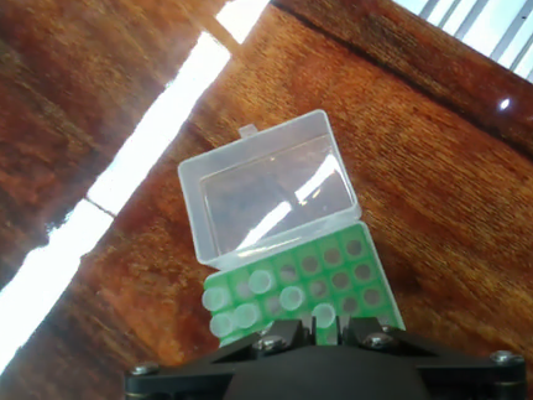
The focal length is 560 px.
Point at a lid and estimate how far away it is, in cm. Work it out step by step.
Location: (270, 196)
Edges: (189, 215), (340, 161)
Apparent size = sqrt((340 - 189)^2 + (215 - 161)^2) = 160 px
Real size: about 15.2 cm
Depth = focal length * real size / apparent size = 560 * 15.2 / 160 = 53.2 cm
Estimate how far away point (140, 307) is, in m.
0.557
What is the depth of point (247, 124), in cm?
56.4
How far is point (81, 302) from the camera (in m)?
0.567
